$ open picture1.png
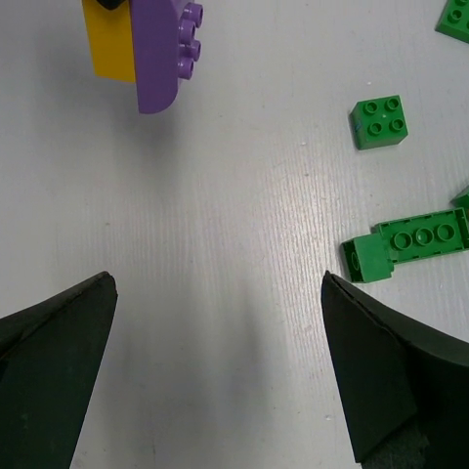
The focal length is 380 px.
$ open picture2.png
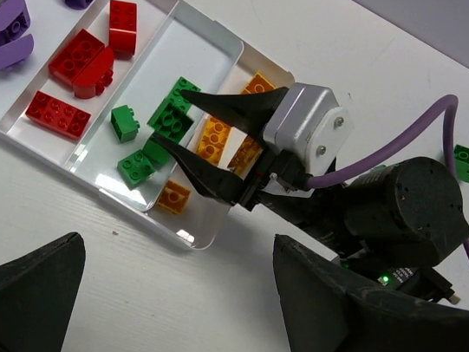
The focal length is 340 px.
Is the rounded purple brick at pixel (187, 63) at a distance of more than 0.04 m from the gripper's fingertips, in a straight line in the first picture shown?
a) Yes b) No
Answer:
a
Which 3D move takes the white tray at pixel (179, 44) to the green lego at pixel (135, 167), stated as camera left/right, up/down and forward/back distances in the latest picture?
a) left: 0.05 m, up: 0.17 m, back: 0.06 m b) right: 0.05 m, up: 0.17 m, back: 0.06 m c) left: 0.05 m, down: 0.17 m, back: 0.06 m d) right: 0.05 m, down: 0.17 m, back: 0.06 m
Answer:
c
